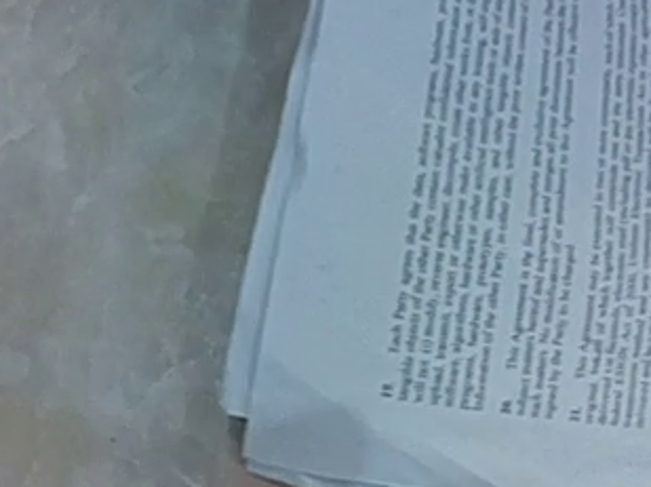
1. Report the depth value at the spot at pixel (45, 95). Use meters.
Approximately 0.275 meters.
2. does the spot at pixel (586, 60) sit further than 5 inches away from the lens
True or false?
True.
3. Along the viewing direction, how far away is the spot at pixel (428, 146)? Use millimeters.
The camera is 196 millimeters from the spot at pixel (428, 146).
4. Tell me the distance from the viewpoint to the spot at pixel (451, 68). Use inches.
7.9 inches, roughly.
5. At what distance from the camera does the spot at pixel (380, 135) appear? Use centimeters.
Looks like 19.6 centimeters.
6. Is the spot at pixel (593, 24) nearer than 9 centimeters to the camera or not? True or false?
False.
